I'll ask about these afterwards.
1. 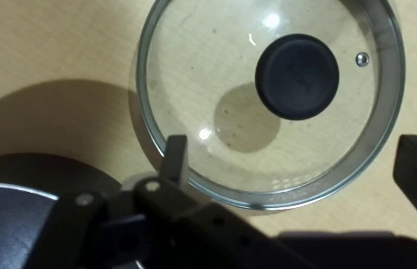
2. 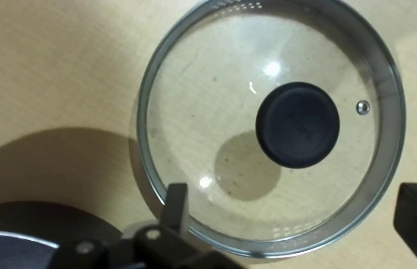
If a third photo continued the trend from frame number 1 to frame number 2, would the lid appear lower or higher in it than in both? Lower
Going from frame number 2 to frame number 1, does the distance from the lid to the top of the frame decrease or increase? Decrease
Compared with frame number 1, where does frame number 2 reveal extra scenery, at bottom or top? Top
